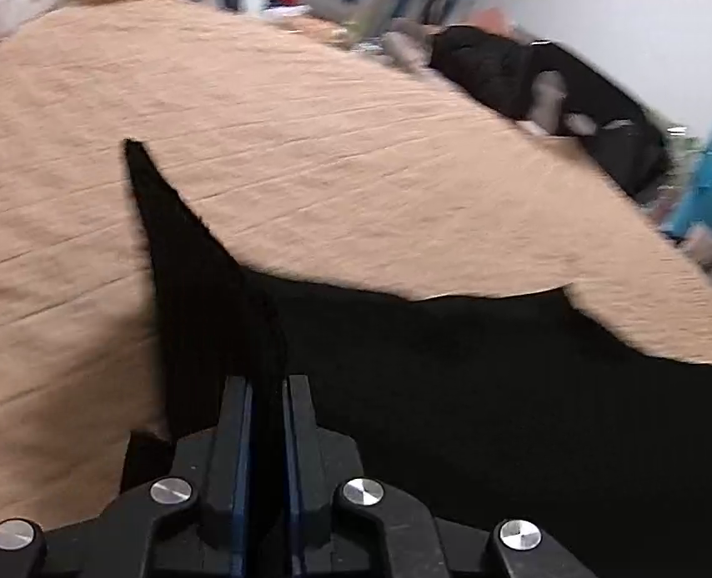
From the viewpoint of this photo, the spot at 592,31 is 281.8 cm away.
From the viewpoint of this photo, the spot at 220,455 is 8.5 cm away.
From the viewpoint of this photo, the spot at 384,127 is 49.5 cm away.
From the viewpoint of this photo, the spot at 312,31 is 167.6 cm away.
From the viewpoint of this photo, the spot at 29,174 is 21.4 cm away.
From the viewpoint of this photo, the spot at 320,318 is 23.4 cm away.
